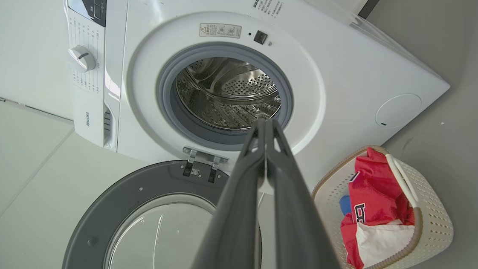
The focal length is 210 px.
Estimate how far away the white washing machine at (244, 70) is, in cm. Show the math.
True size ≈ 84.1 cm
Edge pixels: (70, 43), (432, 101)
Apparent size = √((432 - 70)² + (101 - 43)²) = 367 px
Depth = focal length × true size / apparent size = 210 × 84.1 / 367 = 48.1 cm
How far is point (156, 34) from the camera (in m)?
0.42
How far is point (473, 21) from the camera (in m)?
0.51
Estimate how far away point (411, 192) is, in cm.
37.4
